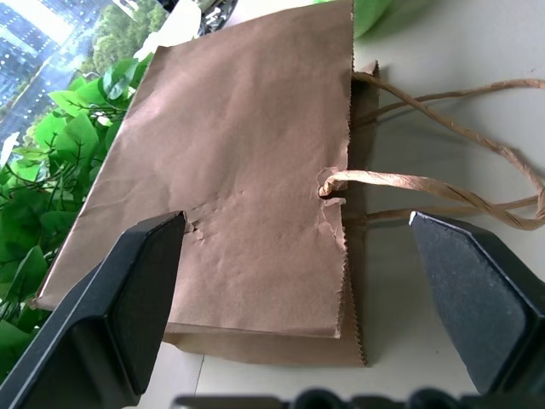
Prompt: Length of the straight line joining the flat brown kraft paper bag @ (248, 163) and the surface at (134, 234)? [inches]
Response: 4.0 in

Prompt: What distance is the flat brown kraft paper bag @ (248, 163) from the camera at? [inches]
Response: 6.8 in

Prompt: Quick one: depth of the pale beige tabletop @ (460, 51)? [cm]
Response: 20.4 cm

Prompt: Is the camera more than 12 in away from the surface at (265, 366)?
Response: no

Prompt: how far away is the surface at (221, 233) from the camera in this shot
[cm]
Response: 15.7 cm

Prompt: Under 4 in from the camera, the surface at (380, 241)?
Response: no

